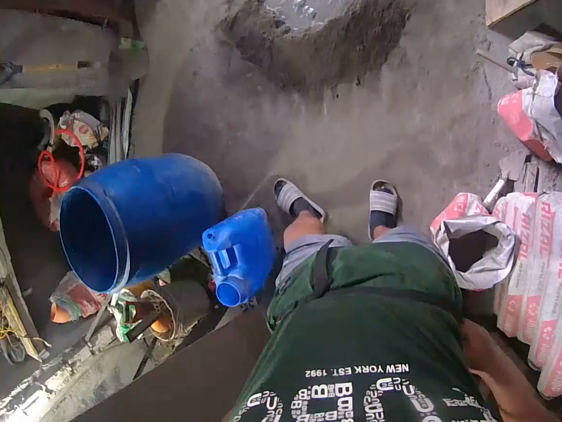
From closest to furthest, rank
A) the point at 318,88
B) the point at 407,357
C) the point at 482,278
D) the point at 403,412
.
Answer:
1. the point at 403,412
2. the point at 407,357
3. the point at 482,278
4. the point at 318,88

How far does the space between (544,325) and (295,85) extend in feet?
4.437

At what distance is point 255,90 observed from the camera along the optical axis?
131.2 centimetres

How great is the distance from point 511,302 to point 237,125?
143.4 centimetres

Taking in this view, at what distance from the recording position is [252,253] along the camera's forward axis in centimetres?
117.7

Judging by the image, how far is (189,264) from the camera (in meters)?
1.613

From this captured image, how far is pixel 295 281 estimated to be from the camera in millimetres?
530

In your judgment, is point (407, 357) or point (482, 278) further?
point (482, 278)

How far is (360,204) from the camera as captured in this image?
1301 mm

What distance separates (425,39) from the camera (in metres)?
1.017

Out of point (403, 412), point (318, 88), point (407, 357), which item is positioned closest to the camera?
point (403, 412)

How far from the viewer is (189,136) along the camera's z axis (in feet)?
4.940

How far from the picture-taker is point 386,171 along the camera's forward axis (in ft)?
4.014

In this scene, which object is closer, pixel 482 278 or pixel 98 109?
pixel 482 278

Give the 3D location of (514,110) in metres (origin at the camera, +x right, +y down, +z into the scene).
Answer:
(0.899, -0.426, 0.849)

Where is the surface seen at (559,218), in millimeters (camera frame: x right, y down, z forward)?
(776, 5, 553)

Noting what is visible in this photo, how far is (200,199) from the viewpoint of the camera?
1.257 m

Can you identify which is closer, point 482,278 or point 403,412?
point 403,412

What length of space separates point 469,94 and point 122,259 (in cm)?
148.6

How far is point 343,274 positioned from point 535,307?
771 mm

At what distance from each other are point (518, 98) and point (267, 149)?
1.141 m

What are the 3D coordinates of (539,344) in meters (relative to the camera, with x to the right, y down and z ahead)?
(0.790, 0.418, 0.578)

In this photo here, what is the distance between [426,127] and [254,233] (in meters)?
0.860
